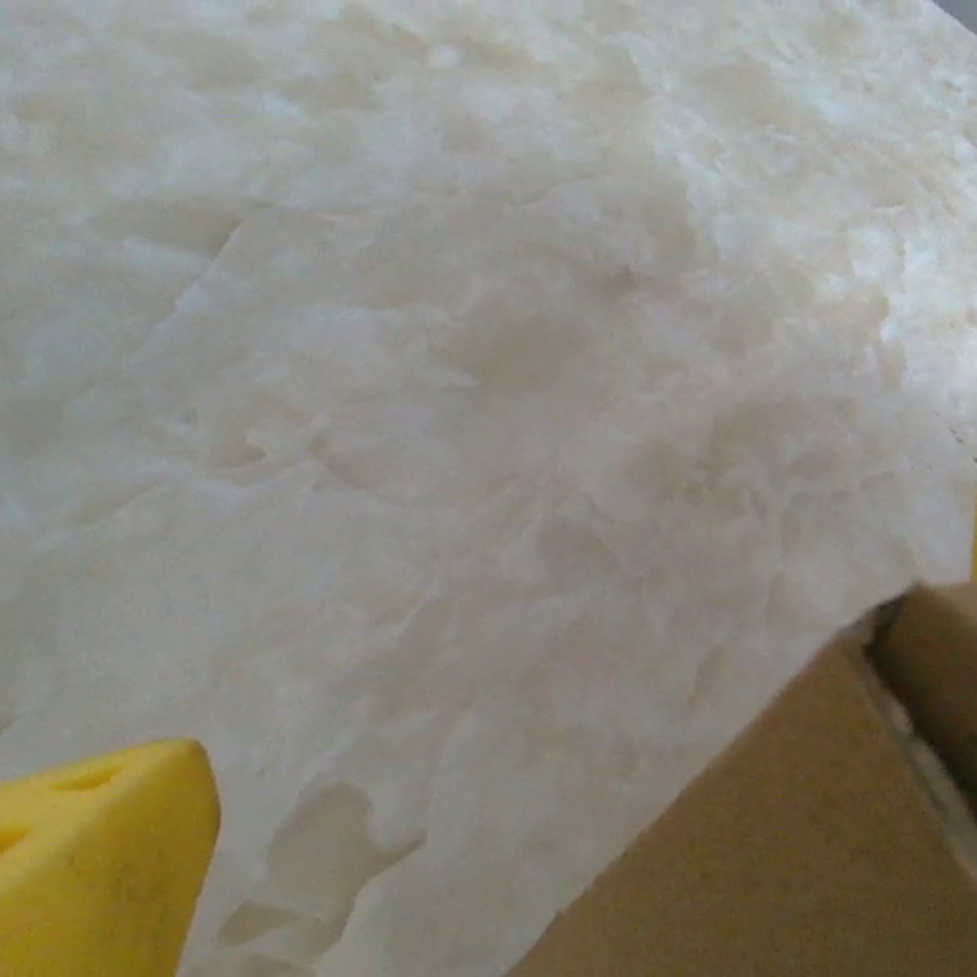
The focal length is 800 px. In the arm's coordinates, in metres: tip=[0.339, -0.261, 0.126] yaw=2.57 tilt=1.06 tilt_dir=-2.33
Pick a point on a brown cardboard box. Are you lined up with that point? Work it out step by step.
Brown cardboard box: at (823, 853)
Going straight down, the gripper lands at: (565, 787)
Error right in the picture ≈ 0.002 m
Error up in the picture ≈ -0.014 m
Picture right, in the arm's axes = (cos(yaw), sin(yaw)) = (cos(2.57), sin(2.57)) = (-0.841, 0.541)
Picture up, in the arm's axes = (-sin(yaw), cos(yaw)) = (-0.541, -0.841)
Move = error right × picture right + error up × picture up = 0.002 × (-0.841, 0.541) + (-0.014) × (-0.541, -0.841) = (0.006, 0.013) m
New position = tip + move = (0.339, -0.261) + (0.006, 0.013) = (0.345, -0.248) m
Length of the move = √(0.006² + 0.013²) = 0.014 m
Lined up (within 0.02 m)? 0.014 < 0.02, so yes
